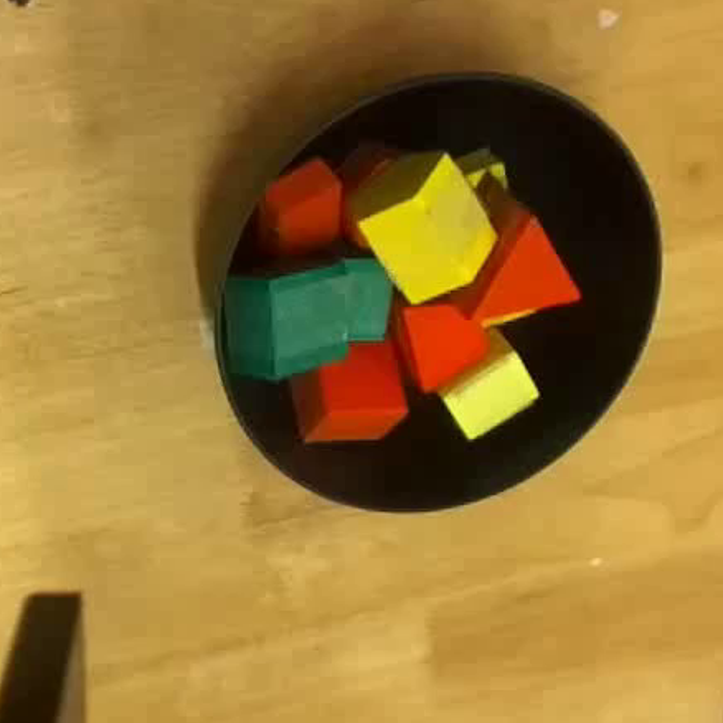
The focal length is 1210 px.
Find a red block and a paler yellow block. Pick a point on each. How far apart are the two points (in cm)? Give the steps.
Red block: at (354, 395), depth ≈ 49.2 cm
Paler yellow block: at (489, 390), depth ≈ 48.9 cm
Gap across the image ≈ 5.4 cm
Depth gap = 49.2 - 48.9 = 0.3 cm
Straight-line distance = √(gap across the image² + depth gap²) = √(5.4² + 0.3²) = 5.4 cm
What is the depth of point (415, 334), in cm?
48.3
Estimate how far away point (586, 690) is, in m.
0.644
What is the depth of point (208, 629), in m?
0.590
